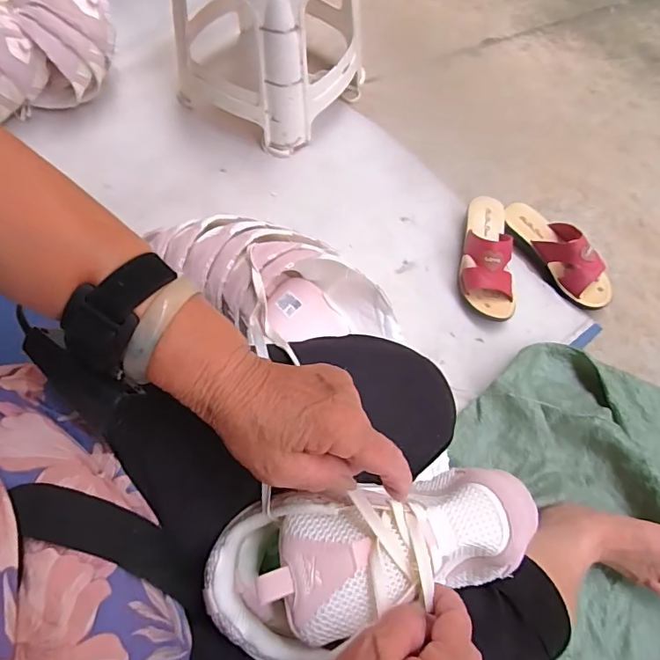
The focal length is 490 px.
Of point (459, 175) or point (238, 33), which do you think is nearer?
point (459, 175)

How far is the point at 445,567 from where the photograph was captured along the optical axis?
325mm

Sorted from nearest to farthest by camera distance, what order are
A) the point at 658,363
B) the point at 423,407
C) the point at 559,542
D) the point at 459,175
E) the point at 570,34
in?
the point at 423,407, the point at 559,542, the point at 658,363, the point at 459,175, the point at 570,34

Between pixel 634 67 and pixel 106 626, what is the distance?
134.5 cm

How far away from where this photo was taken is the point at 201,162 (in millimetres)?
923

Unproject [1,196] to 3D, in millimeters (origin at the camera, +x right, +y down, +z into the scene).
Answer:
(-159, -64, 237)

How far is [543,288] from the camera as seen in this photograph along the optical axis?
83.1 centimetres

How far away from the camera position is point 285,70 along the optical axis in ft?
2.619

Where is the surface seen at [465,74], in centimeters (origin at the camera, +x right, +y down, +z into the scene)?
(28.4, -53.3, 102.4)

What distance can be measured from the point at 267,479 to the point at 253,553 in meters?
0.121

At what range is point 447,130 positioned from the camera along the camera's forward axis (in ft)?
3.084

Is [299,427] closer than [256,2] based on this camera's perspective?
Yes

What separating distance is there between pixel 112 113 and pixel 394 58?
591 millimetres

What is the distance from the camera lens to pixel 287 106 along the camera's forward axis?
2.797ft

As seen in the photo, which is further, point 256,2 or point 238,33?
point 238,33

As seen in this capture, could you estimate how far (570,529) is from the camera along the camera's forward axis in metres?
0.590

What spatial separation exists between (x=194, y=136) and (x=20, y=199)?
776 millimetres

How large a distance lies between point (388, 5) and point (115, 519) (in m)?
1.234

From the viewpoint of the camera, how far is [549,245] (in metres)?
0.815

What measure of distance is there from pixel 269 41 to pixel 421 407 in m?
0.660

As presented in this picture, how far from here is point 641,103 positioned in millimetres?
1035

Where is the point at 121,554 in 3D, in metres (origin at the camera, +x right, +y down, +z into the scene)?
(-0.112, 0.121, 0.264)

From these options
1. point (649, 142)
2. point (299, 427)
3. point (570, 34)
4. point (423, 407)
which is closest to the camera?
point (299, 427)
